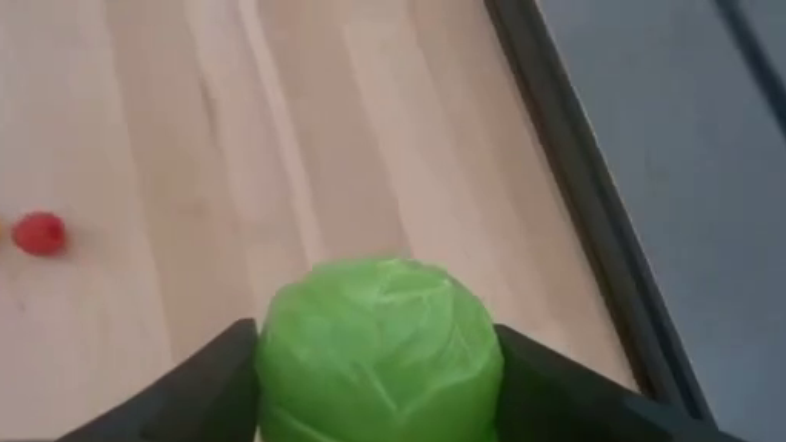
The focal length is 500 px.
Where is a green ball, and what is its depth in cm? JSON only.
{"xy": [380, 354], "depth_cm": 8.4}
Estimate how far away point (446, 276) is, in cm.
9.8
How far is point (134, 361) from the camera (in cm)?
25.8
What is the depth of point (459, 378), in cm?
8.4
